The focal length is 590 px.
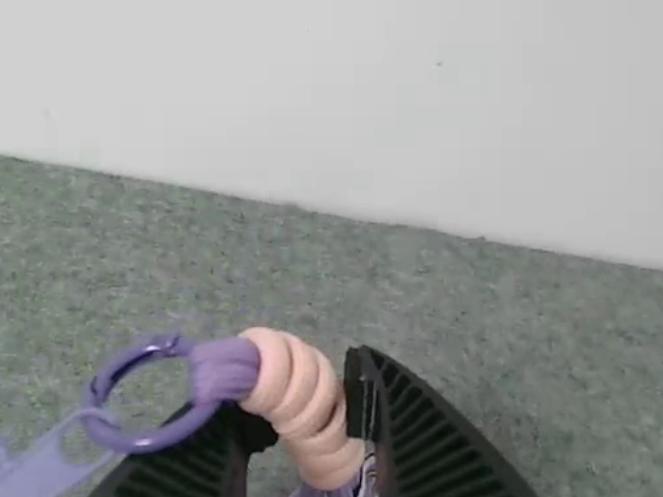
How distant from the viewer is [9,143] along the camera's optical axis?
0.401 m

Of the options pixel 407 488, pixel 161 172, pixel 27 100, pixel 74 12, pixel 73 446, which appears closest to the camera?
pixel 407 488

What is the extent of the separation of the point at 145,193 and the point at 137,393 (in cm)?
15.0

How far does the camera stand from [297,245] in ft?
1.338

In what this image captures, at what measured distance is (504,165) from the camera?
0.410 meters

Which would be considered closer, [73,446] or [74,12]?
[73,446]

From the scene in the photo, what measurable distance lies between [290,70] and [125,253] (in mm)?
153

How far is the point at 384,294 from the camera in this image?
391 mm

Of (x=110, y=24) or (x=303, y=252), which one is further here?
(x=303, y=252)

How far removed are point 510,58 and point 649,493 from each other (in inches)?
10.40

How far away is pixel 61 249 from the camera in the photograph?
0.377m

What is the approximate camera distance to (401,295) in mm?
393

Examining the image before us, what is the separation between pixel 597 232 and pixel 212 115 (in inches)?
11.83

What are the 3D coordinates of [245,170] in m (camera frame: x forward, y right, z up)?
(0.415, -0.059, 0.054)

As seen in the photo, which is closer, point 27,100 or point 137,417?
point 137,417

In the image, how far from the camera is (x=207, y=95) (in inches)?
14.70

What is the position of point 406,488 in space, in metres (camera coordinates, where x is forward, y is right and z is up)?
(0.088, 0.011, -0.036)

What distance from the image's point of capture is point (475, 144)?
39.7 cm

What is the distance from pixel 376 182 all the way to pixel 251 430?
1.071ft

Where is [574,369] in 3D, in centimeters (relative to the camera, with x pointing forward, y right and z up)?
(37.5, 15.6, -7.8)

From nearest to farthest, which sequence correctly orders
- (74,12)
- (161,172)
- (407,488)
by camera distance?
(407,488) → (74,12) → (161,172)

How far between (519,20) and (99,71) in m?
0.247

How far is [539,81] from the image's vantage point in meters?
0.363
